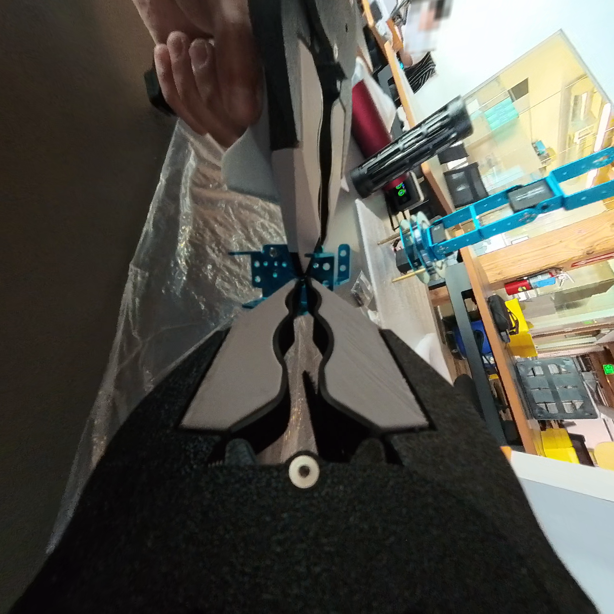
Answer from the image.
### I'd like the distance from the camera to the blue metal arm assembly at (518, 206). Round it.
About 35 centimeters

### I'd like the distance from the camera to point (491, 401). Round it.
About 104 centimeters

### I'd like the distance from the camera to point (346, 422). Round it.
About 7 centimeters

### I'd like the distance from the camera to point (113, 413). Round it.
About 12 centimeters

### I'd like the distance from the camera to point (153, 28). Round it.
About 15 centimeters

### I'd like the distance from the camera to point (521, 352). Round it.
About 142 centimeters

